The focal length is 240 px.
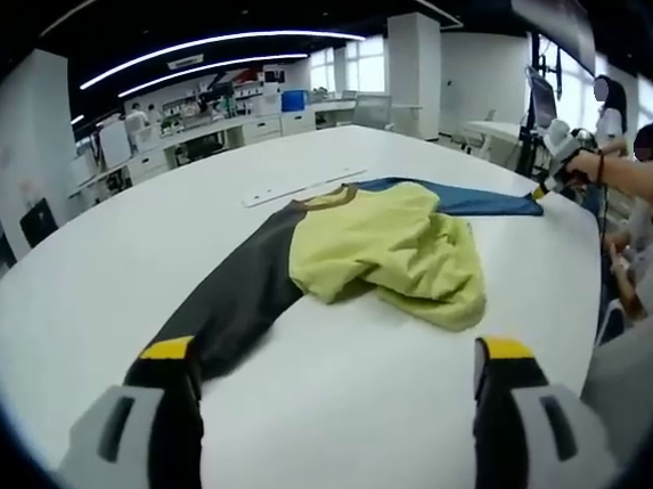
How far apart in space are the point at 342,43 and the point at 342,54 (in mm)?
363

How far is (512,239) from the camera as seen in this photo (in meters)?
0.311

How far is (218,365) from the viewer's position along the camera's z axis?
7.56 inches

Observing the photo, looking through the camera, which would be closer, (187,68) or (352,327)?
(352,327)

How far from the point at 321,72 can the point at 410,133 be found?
380.7cm

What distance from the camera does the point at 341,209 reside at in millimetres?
408

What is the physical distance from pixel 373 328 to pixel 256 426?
143 millimetres

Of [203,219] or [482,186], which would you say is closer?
[203,219]

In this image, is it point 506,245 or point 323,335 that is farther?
point 506,245

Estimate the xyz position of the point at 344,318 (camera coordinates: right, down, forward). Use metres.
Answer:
(0.018, 0.075, 0.237)

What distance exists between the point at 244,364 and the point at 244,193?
40.5cm

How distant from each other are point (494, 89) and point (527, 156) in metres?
4.297

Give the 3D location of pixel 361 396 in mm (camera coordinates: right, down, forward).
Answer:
(28, 125, 168)

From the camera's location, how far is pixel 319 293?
0.258 metres

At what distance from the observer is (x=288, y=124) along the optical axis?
2256 mm

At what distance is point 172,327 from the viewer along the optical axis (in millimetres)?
223

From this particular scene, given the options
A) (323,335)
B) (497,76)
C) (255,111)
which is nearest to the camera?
(323,335)

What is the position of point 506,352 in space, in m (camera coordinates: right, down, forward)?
(0.078, 0.048, 0.075)

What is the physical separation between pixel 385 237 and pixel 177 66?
677.1cm

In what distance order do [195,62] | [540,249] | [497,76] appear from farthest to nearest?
[195,62]
[497,76]
[540,249]

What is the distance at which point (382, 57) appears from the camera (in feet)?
13.795

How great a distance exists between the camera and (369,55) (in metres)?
4.427

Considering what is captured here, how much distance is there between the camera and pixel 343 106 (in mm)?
2754
